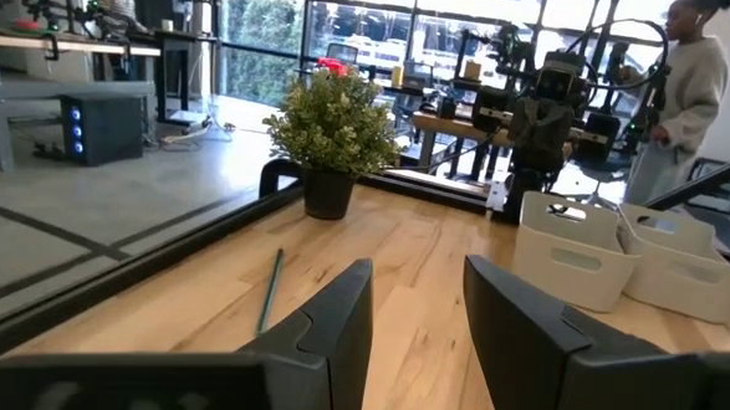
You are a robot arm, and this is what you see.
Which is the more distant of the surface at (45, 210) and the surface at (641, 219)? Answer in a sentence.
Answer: I think the surface at (45, 210).
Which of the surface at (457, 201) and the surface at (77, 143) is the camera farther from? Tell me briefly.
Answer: the surface at (77, 143)
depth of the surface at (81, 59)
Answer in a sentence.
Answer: The depth is 137.4 in.
